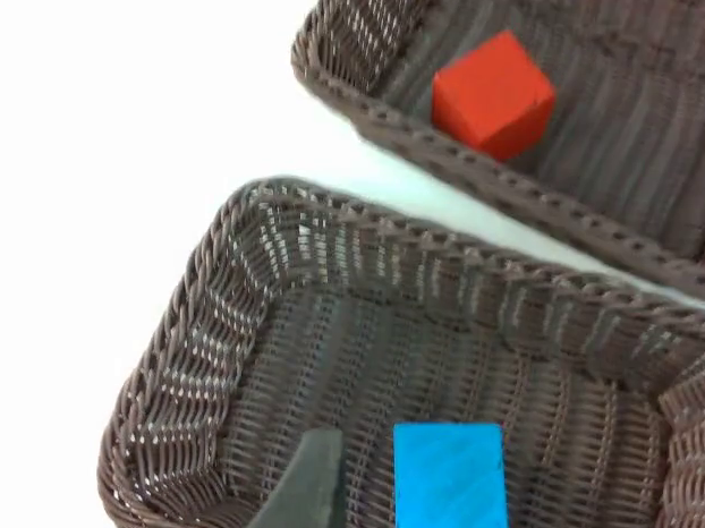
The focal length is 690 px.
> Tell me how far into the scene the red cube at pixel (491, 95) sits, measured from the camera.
It's roughly 38.4 cm from the lens.
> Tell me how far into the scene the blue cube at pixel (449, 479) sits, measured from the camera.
It's roughly 31.0 cm from the lens.
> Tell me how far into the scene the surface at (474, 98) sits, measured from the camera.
It's roughly 38.4 cm from the lens.
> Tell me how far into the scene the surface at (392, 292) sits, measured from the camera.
It's roughly 39.0 cm from the lens.
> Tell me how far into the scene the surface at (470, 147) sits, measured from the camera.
It's roughly 38.8 cm from the lens.
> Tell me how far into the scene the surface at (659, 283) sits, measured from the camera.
It's roughly 34.7 cm from the lens.
